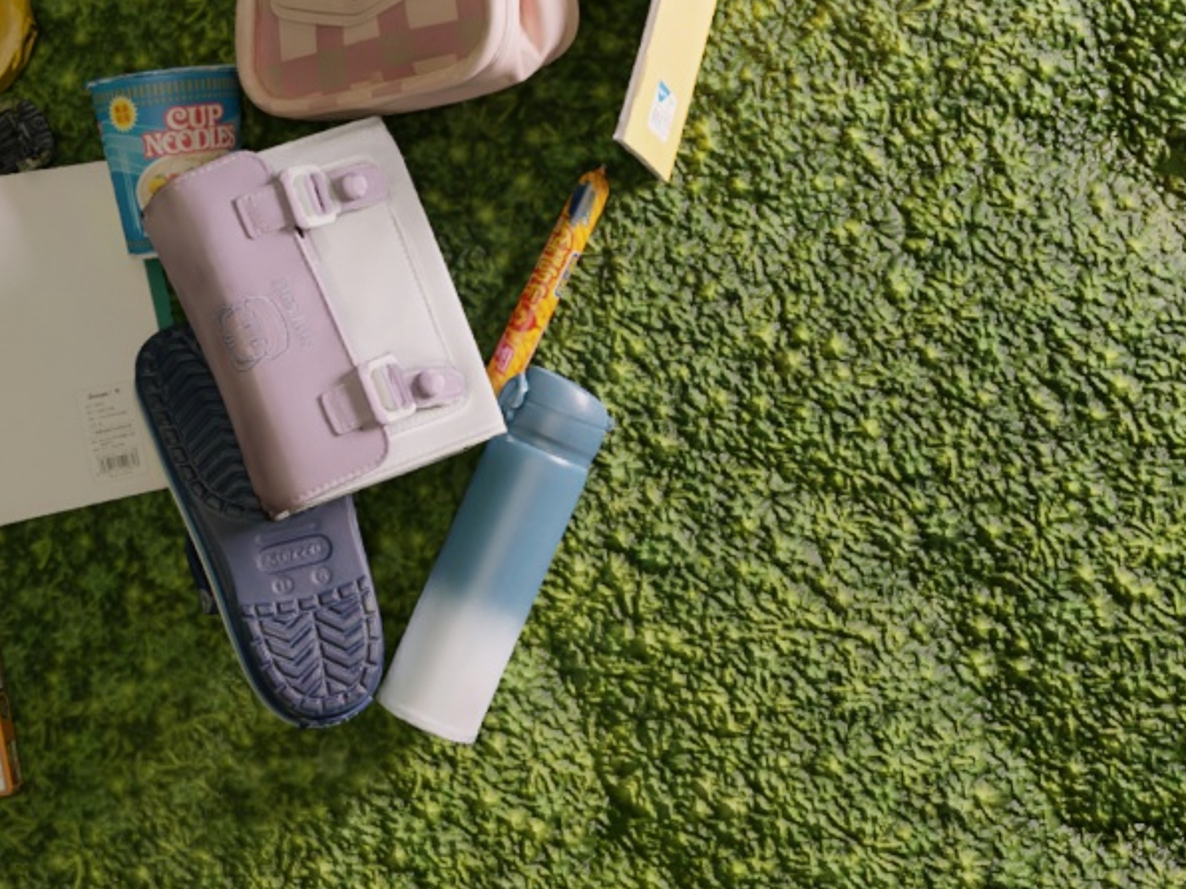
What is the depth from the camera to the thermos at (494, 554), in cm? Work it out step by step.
Edges: (570, 379), (418, 729)
True size across the line of sight: about 22.4 cm
Size in pixels = sqrt((570 - 418)^2 + (729 - 379)^2) = 382 px
Focal length: about 1830 px
Depth = focal length * true size / size in pixels = 1830 * 22.4 / 382 = 107.3 cm
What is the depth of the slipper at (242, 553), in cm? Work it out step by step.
Edges: (185, 324), (322, 726)
True size across the line of sight: about 25.1 cm
Size in pixels = sqrt((322 - 185)^2 + (726 - 324)^2) = 425 px
Depth = focal length * true size / size in pixels = 1830 * 25.1 / 425 = 108.1 cm
